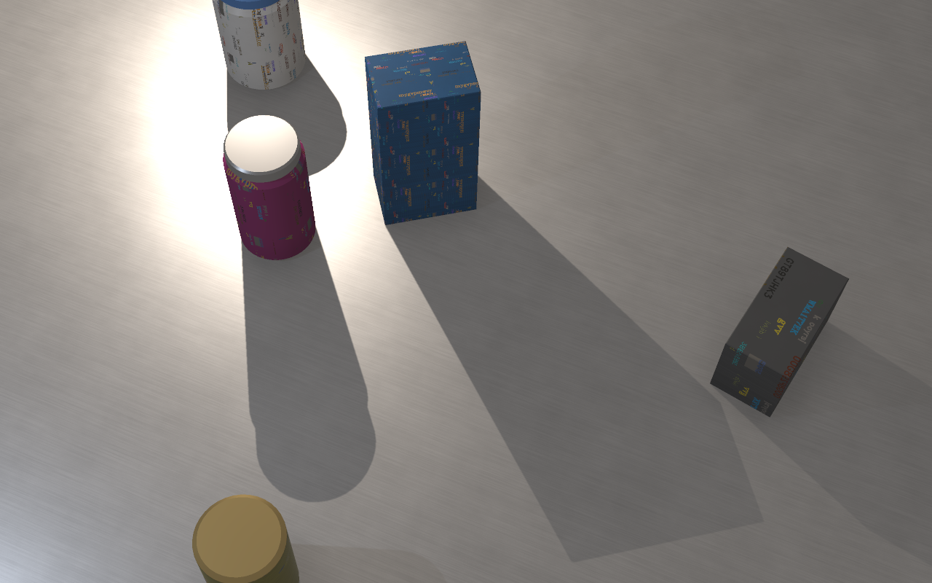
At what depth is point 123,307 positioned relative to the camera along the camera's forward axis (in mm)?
1226

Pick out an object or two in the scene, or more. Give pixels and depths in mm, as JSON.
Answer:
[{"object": "jar", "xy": [269, 186], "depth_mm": 1151}]

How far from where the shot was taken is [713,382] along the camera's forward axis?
3.894 feet

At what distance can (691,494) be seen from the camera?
3.720 feet

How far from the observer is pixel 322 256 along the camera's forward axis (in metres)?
1.261

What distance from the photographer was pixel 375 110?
1149 millimetres

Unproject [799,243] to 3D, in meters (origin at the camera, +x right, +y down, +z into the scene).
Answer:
(0.337, -0.049, 1.279)

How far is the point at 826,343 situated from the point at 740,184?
199 millimetres

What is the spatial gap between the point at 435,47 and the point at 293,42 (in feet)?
0.753

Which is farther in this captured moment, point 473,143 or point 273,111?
point 273,111

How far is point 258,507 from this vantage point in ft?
3.293

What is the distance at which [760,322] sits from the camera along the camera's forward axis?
1138 mm

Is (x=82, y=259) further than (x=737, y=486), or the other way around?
(x=82, y=259)

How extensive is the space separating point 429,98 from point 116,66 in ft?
1.439

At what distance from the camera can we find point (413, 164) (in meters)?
1.206

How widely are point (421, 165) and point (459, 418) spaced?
9.61 inches

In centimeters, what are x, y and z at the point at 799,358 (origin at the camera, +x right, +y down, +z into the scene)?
(29.5, 6.0, 111.9)

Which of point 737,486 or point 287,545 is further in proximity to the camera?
point 737,486
